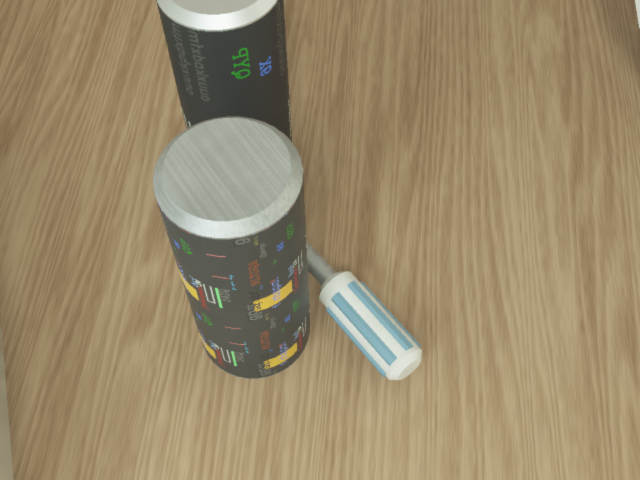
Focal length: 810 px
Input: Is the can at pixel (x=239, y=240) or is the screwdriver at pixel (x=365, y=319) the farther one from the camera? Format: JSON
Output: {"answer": "screwdriver"}
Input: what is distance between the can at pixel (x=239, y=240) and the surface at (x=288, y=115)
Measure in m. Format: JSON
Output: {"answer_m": 0.141}
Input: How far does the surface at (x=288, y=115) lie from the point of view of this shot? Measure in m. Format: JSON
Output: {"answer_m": 0.401}
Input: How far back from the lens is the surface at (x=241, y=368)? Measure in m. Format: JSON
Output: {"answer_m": 0.370}
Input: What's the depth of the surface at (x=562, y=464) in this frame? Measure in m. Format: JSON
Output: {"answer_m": 0.362}
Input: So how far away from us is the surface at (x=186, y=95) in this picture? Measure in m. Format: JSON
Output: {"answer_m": 0.369}
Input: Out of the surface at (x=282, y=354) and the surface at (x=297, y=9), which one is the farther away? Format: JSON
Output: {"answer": "surface at (x=297, y=9)"}
